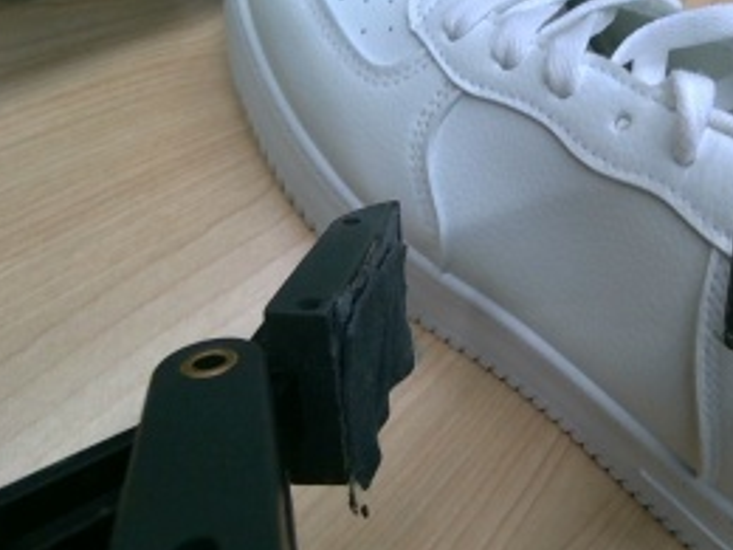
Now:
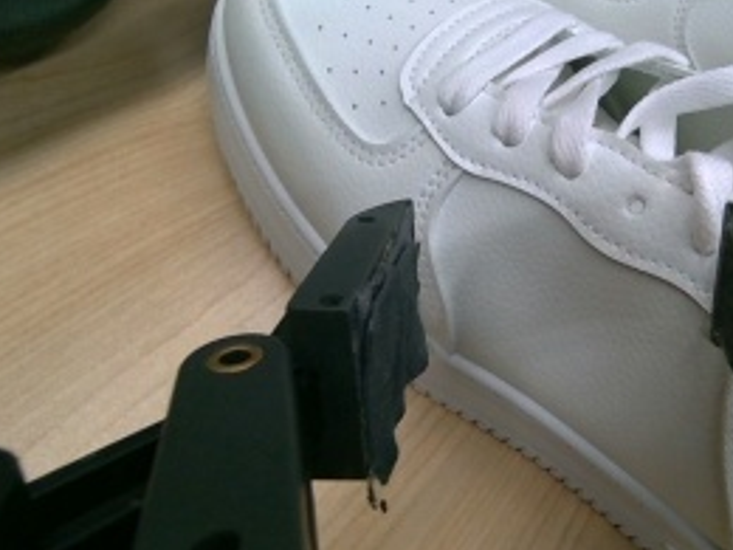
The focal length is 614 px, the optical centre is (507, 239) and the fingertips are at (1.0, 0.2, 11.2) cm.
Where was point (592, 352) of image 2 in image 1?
[574, 267]
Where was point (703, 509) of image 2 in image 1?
[673, 421]
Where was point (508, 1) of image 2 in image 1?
out of view
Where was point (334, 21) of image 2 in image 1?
out of view
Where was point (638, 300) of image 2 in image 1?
[621, 212]
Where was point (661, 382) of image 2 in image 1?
[639, 294]
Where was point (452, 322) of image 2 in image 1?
[444, 239]
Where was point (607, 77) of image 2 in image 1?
[603, 14]
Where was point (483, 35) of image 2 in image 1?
out of view
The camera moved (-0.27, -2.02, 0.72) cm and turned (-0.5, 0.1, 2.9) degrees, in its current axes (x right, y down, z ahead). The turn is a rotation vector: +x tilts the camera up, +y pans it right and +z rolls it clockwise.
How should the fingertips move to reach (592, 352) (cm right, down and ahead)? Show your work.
Same point in image 1: (574, 267)
Lens distortion: small
Without the rotation = (574, 267) rotated by (0.5, -0.1, -2.9) degrees = (574, 258)
Shift in y = 258 − 352 = -94 px
Pixels from centre = 258 − 239 = 19 px
Depth = (focal length × move down − pixels from centre × move ahead) ÷ shift = (614 × (-2.02) − 19 × 0.72) ÷ (-94) = (-1240.28 − 13.68) ÷ (-94) = -1253.96 ÷ (-94) = 13.3 cm
Right of the camera = (x − centre x) × depth ÷ focal length = (592 − 507) × 13.3 ÷ 614 = 1.8 cm
Down from the camera = (y − centre y) × depth ÷ focal length = (352 − 239) × 13.3 ÷ 614 = 2.4 cm
From the fingertips = (right, down, depth) − fingertips = (1.8, 2.4, 13.3) − (1.0, 0.2, 11.2) = (0.8, 2.2, 2.1) cm
Would closing now pinch that exact spot? no
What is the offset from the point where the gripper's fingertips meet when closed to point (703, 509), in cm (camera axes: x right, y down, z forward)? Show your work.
Same point in image 1: (673, 421)
Lens distortion: small
Without the rotation = (673, 421) rotated by (0.5, -0.1, -2.9) degrees = (680, 407)
Shift in y = 407 − 509 = -102 px
Pixels from centre = 407 − 239 = 168 px
Depth = (focal length × move down − pixels from centre × move ahead) ÷ shift = (614 × (-2.02) − 168 × 0.72) ÷ (-102) = (-1240.28 − 120.96) ÷ (-102) = -1361.24 ÷ (-102) = 13.3 cm
Right of the camera = (x − centre x) × depth ÷ focal length = (703 − 507) × 13.3 ÷ 614 = 4.2 cm
Down from the camera = (y − centre y) × depth ÷ focal length = (509 − 239) × 13.3 ÷ 614 = 5.8 cm
From the fingertips = (right, down, depth) − fingertips = (4.2, 5.8, 13.3) − (1.0, 0.2, 11.2) = (3.2, 5.6, 2.1) cm
Would closing now pinch that exact spot? no
